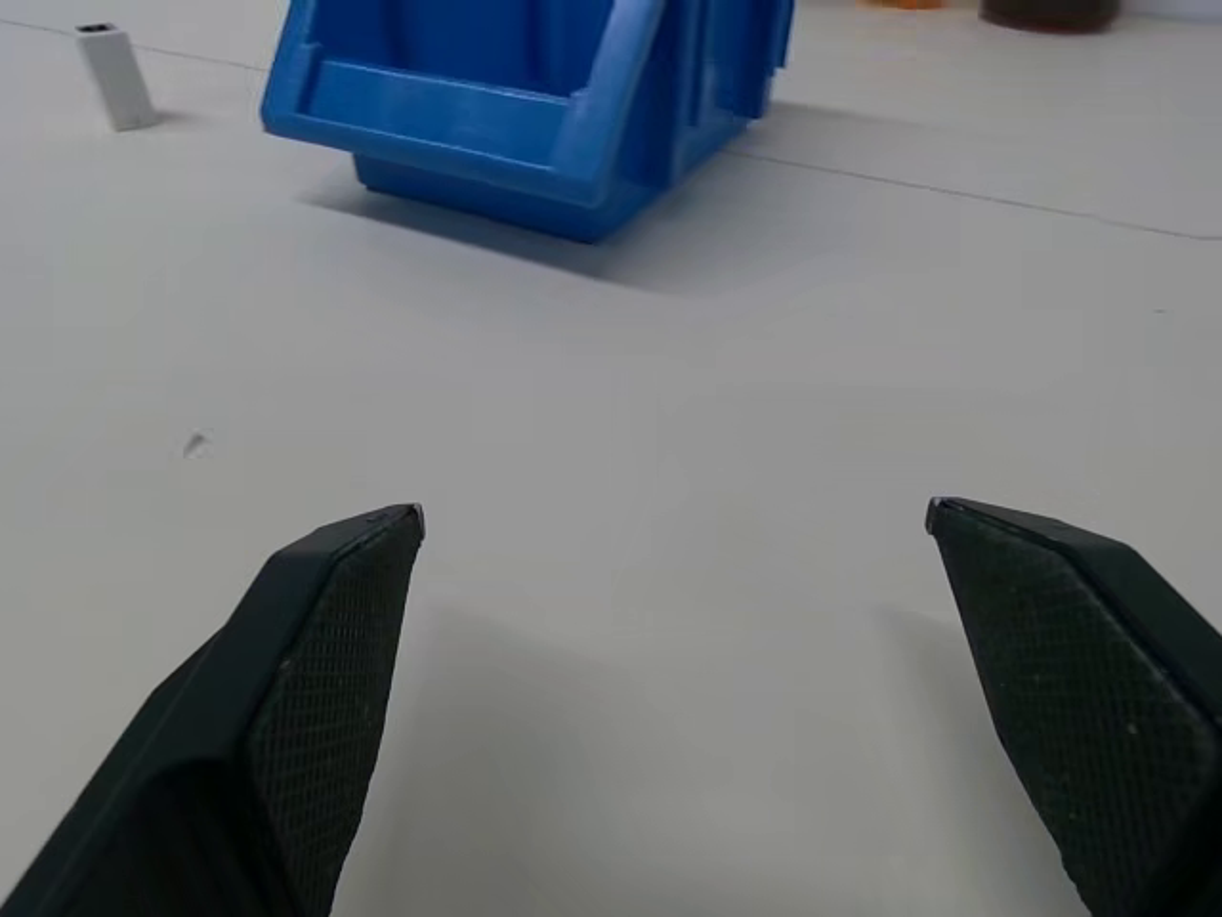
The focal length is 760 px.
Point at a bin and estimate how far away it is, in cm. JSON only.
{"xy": [548, 115], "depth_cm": 20.0}
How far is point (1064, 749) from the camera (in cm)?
7.3
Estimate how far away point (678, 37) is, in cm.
20.6
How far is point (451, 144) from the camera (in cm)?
21.0
